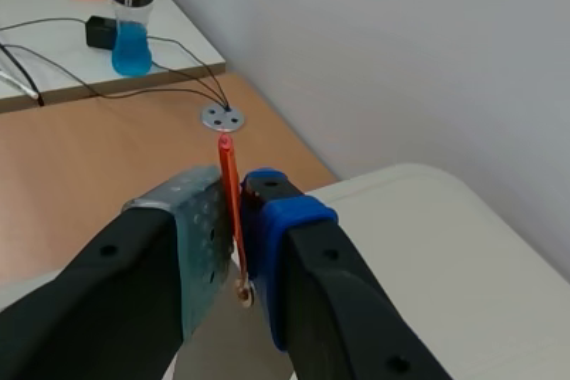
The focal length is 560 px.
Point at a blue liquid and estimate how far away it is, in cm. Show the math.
Position in the image: (132, 60)
Endpoints: (131, 23), (131, 75)
Apparent size = 75 - 23 = 52 px
Real size: about 9.0 cm
Depth = focal length * real size / apparent size = 560 * 9.0 / 52 = 96.9 cm
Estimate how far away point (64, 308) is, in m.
0.07
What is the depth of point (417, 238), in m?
0.53
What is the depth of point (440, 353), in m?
0.44
